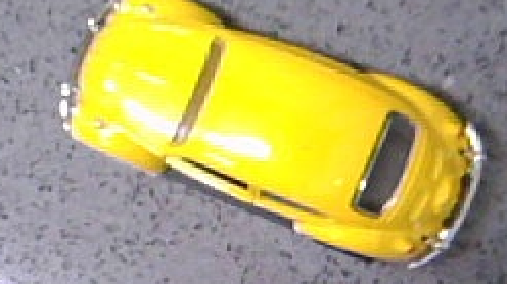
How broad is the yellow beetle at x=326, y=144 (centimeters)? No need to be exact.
4cm.
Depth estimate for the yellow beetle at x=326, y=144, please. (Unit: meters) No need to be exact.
0.24m.
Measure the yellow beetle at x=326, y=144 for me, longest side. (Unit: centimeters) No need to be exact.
11cm.
